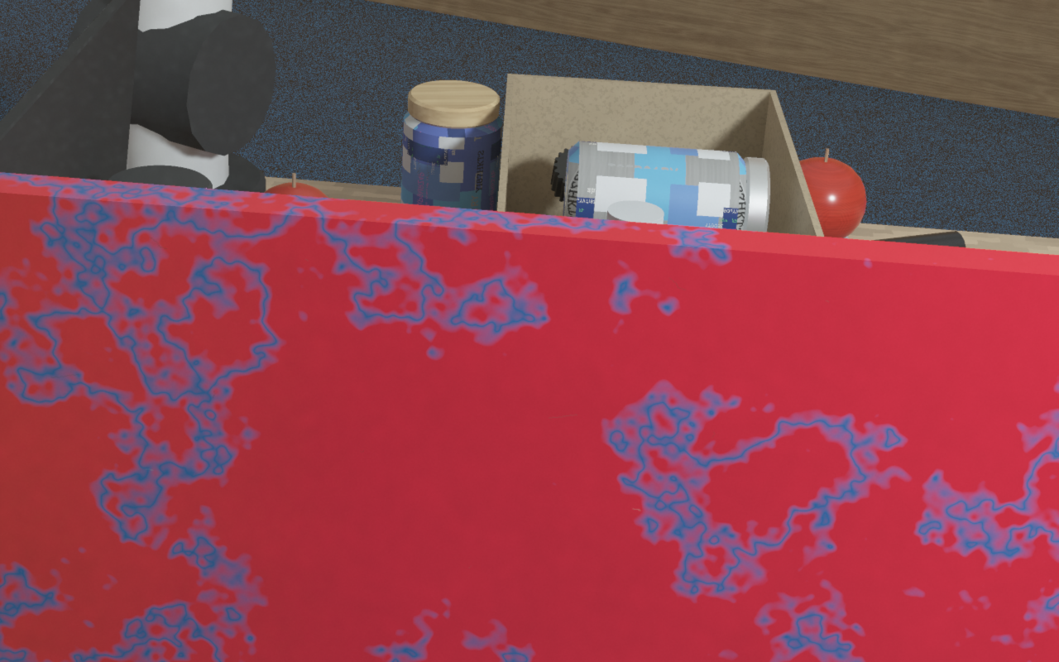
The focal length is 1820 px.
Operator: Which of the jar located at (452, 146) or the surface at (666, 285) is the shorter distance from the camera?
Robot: the surface at (666, 285)
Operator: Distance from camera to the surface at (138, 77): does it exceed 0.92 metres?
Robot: yes
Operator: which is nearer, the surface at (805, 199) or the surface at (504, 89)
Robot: the surface at (805, 199)
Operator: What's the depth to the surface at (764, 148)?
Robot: 1.37 metres
